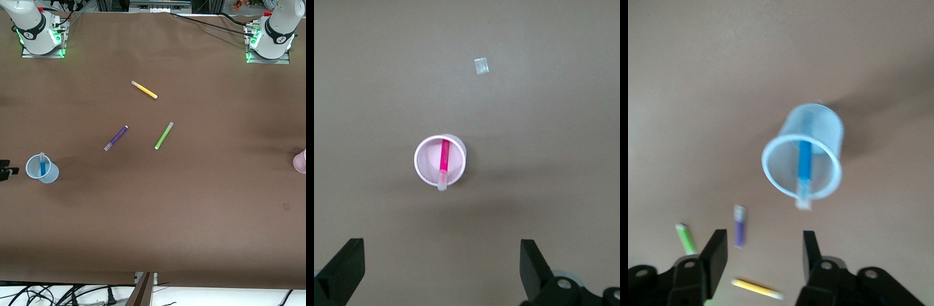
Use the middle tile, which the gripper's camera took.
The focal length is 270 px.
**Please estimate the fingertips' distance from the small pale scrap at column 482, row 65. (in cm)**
roughly 42.9 cm

